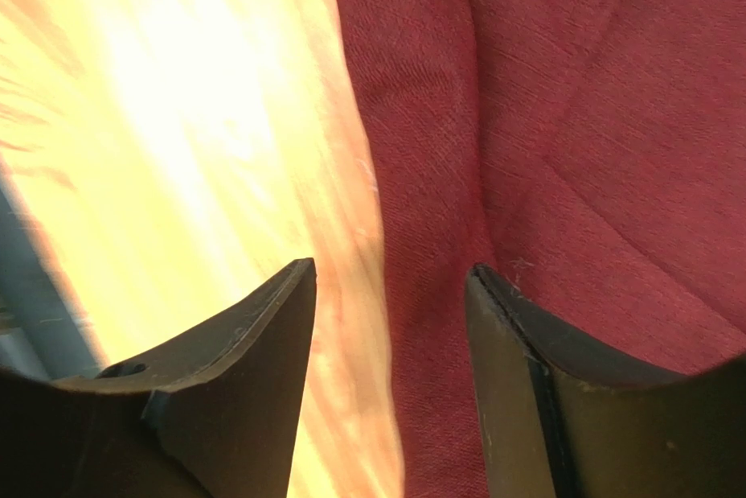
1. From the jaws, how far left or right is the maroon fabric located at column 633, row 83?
0.09 m to the right
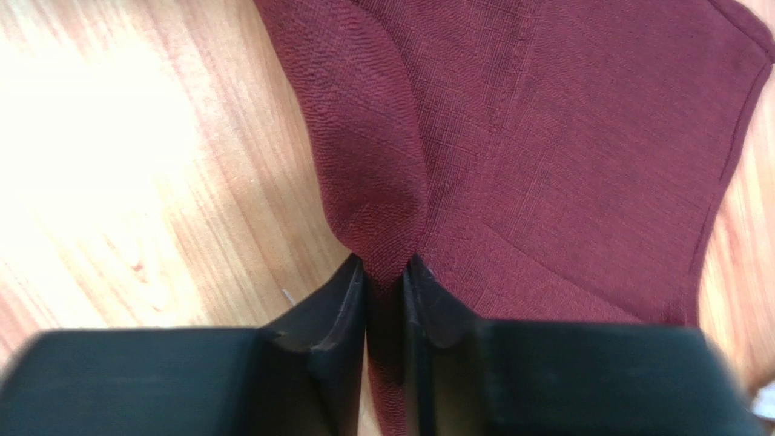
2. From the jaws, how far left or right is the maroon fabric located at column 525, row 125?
0.06 m to the right
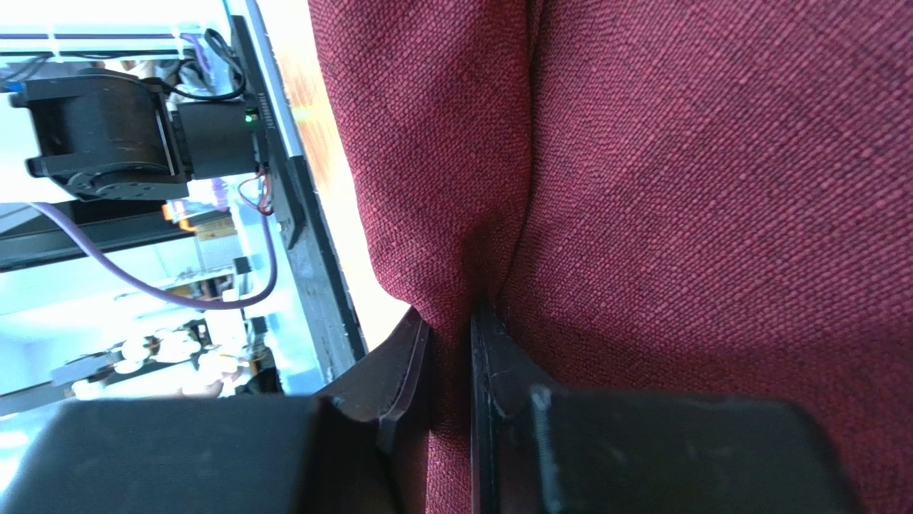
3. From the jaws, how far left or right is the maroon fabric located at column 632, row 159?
0.04 m to the right
